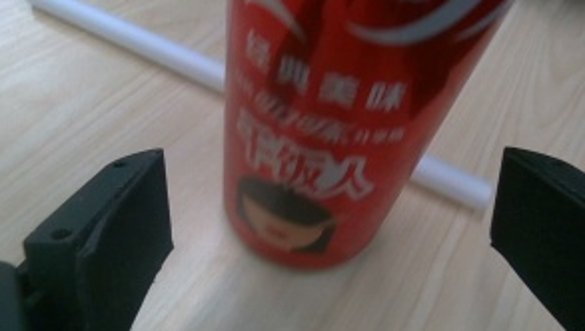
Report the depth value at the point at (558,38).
The image puts the point at (558,38) at a depth of 10 in.

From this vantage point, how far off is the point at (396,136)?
The z-distance from the camera to the point at (396,136) is 4 in.

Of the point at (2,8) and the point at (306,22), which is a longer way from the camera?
In this photo, of the point at (2,8) and the point at (306,22), the more distant one is the point at (2,8).

